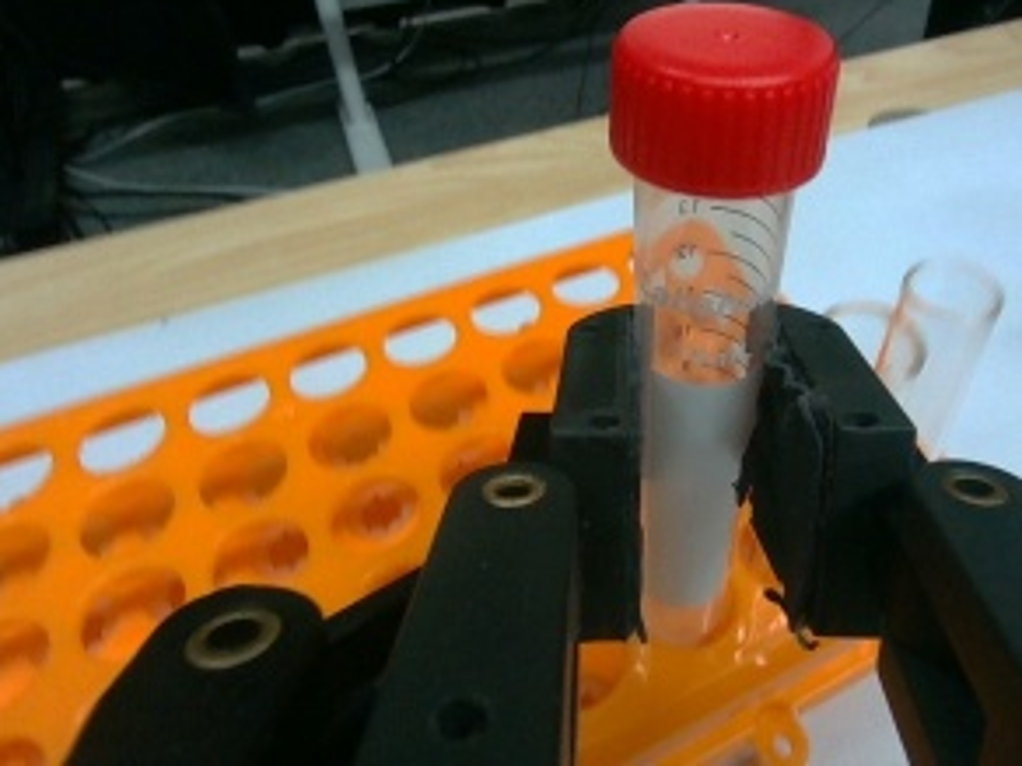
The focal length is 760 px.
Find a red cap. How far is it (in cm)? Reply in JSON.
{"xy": [722, 68], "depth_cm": 6.4}
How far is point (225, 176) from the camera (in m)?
1.488
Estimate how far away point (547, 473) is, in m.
0.072
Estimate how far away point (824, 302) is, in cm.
26.6
